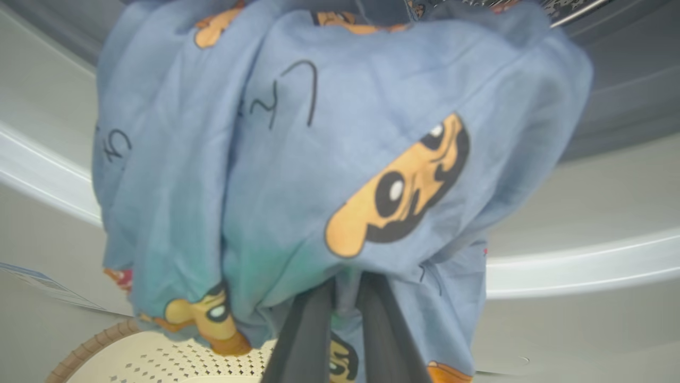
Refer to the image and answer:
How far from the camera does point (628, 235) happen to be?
0.515 ft

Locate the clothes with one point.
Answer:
(340,159)
